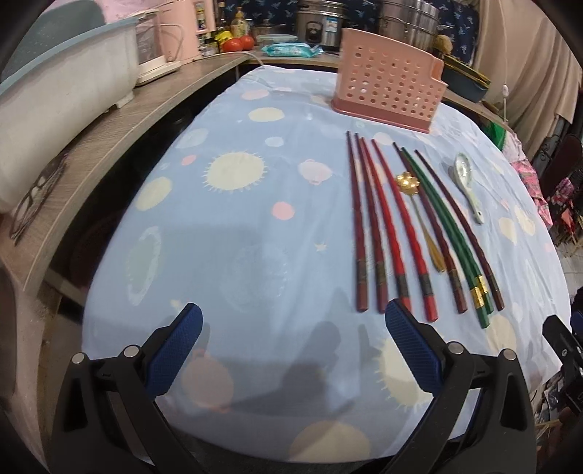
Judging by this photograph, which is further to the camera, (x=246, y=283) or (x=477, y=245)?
(x=477, y=245)

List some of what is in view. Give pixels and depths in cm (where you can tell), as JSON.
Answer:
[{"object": "wooden counter", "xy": [120, 120], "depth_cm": 23.3}, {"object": "white dish rack", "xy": [55, 91]}, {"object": "pink perforated utensil holder", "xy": [390, 80], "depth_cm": 25.8}, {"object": "white ceramic spoon", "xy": [468, 186], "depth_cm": 23.6}, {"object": "blue patterned tablecloth", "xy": [255, 204], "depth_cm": 19.4}, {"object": "small gold spoon", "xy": [407, 183], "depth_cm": 21.6}]

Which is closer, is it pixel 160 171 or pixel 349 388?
pixel 349 388

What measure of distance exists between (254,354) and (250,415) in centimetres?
4.1

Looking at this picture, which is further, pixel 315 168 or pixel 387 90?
pixel 387 90

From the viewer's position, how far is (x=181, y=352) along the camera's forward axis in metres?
0.08

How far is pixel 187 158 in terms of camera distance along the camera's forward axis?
9.22 inches

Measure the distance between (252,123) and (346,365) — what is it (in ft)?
0.99

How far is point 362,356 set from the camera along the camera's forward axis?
0.410 ft

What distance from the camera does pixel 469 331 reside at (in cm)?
13.1

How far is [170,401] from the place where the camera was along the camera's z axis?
0.321 ft

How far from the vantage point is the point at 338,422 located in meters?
0.10

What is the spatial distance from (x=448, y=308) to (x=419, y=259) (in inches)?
1.98

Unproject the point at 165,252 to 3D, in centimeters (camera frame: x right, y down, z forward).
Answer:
(-10.5, 1.3, 16.4)

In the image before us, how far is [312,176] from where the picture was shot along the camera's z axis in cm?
22.0

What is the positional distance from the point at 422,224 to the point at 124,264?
280mm

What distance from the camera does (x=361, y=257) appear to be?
0.17 metres

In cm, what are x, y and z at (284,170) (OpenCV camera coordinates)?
(-0.8, -6.8, 22.4)
